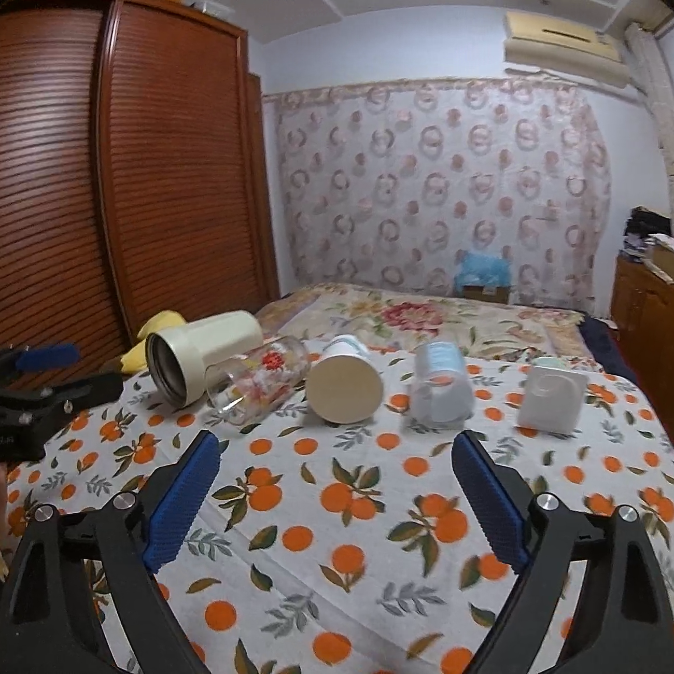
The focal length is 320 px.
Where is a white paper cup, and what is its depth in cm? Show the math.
Pixel: (346, 379)
Endpoints: (316, 362), (378, 407)
Span in pixels = √((378 - 316)² + (407 - 362)²) = 77 px
Physical span ≈ 7.1 cm
Depth = focal length · physical span / span in pixels = 320 · 7.1 / 77 = 29.5 cm
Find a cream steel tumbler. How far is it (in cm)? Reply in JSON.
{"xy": [200, 358], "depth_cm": 31.5}
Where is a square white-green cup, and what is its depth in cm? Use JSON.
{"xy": [553, 397], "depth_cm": 23.9}
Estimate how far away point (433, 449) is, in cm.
25.3
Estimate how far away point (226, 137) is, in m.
1.047
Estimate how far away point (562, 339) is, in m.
0.986
